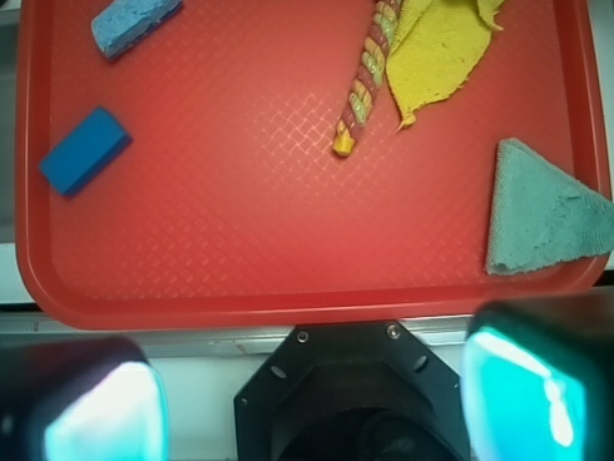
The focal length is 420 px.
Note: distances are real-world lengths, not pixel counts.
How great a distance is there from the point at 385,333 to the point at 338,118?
14.7 cm

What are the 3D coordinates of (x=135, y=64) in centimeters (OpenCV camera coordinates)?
(-12.1, -11.7, 28.5)

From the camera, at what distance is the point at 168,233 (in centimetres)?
28.1

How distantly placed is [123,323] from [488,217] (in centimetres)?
25.4

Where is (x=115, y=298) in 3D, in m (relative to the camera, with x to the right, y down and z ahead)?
(-0.129, 0.046, 0.279)

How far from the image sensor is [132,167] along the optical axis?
0.28 meters

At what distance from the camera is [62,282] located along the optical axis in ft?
0.91

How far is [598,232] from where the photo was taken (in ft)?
0.87

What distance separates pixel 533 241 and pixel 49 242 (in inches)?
12.89

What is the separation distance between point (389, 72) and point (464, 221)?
0.12 m

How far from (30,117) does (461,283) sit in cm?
31.5

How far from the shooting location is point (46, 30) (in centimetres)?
28.3

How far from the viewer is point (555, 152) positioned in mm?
283

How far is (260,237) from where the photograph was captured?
0.28 m

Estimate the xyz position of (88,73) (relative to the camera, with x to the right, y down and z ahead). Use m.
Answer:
(-0.155, -0.111, 0.285)

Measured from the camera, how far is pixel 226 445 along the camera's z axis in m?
0.28

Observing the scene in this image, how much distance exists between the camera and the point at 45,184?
0.917 feet

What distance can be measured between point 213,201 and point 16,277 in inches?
5.96
